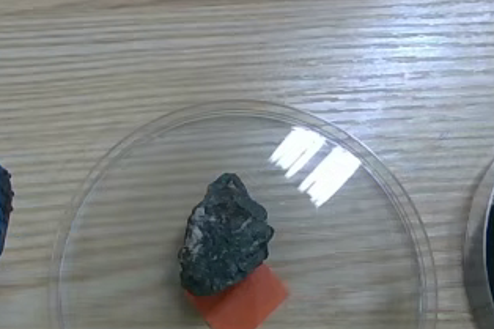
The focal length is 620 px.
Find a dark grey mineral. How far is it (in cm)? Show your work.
Location: (227, 233)
Edge pixels: (181, 269), (259, 205)
Apparent span = √((259 - 181)² + (269 - 205)²) = 101 px
Physical span ≈ 2.4 cm
Depth = focal length × physical span / apparent span = 620 × 2.4 / 101 = 14.7 cm
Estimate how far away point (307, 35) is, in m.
0.173
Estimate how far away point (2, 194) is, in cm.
11.4
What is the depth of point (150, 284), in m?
0.158
